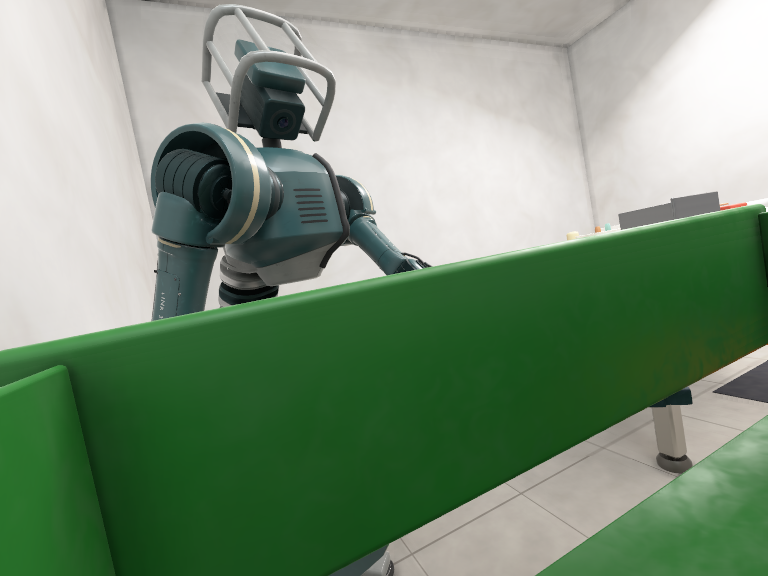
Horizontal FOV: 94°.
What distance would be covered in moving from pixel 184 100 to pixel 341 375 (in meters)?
3.182

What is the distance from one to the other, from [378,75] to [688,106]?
292.0cm

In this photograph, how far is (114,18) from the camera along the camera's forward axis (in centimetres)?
250.6

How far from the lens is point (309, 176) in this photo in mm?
665

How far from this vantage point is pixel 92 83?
5.463 ft

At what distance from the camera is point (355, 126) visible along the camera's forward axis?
3199 mm

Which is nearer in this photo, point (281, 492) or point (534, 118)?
point (281, 492)

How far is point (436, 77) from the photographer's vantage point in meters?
3.557

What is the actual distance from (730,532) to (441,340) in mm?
294

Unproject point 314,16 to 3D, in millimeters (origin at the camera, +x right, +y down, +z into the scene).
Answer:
(-589, -2303, 3042)

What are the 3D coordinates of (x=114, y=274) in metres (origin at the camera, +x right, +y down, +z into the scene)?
(-1.045, -0.052, 1.391)

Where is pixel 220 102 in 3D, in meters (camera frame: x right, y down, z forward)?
(-0.319, -0.362, 0.700)

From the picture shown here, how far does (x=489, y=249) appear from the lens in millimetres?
3757

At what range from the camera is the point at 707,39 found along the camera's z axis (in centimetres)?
315.8

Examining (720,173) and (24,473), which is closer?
(24,473)

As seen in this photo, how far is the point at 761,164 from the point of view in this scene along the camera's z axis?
3.001m

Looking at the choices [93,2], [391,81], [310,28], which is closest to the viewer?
[93,2]

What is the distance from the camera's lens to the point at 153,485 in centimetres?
19.0

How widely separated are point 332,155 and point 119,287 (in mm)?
2125

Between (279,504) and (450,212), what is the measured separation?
3549mm

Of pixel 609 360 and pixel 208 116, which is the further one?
pixel 208 116

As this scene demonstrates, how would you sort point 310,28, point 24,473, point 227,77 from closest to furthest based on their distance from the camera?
point 24,473 < point 227,77 < point 310,28

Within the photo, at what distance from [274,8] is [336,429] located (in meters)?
3.626
